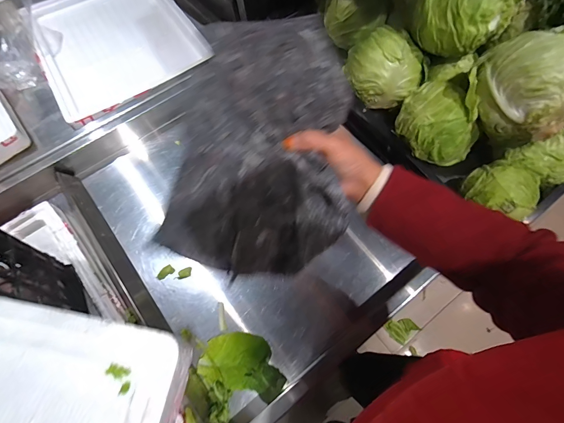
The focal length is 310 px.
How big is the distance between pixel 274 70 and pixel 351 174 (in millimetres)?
133

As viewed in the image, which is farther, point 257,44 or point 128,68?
point 128,68

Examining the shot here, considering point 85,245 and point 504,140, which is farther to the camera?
point 85,245

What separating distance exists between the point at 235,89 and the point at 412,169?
1.703ft

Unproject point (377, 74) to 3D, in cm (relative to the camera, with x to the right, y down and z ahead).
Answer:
(20.8, -29.8, 68.3)

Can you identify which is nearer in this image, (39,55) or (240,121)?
(240,121)

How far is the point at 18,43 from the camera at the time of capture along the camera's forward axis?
43.23 inches

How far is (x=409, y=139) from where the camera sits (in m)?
0.667

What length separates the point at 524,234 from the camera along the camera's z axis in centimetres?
33.1

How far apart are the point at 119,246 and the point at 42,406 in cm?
52.6

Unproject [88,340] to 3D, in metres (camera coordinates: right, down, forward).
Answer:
(-0.164, 0.110, 0.267)

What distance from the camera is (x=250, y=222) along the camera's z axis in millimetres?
323

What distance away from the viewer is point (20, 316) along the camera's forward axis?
10.90 inches

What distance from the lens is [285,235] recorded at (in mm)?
352

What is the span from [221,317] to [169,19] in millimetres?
984

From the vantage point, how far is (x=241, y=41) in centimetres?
31.0

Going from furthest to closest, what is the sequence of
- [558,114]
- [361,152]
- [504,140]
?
[504,140], [558,114], [361,152]

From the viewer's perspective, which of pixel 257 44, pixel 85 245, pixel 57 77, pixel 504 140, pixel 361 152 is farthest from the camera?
pixel 57 77

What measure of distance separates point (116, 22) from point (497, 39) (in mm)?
1173

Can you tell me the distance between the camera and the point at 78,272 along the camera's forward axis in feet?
2.250

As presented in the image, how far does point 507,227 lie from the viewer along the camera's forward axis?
0.337m

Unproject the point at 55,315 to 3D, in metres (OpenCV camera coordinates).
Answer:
(-0.194, 0.089, 0.270)

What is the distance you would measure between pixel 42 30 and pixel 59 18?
8.5cm
